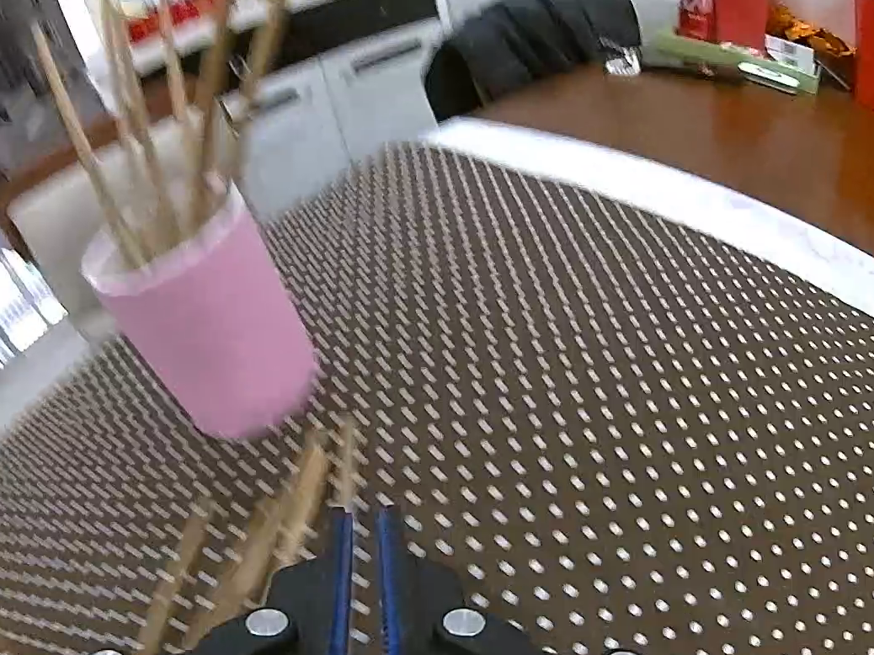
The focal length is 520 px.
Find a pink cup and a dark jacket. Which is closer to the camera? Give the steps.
Pink cup: at (213, 318), depth ≈ 21.7 cm
Dark jacket: at (521, 40), depth ≈ 60.8 cm
Depths: 21.7 < 60.8
Closer: pink cup
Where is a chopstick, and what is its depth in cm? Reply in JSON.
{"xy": [124, 235], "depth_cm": 22.6}
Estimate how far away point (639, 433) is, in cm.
21.5
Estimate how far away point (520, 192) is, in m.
0.367
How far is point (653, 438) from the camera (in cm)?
21.0
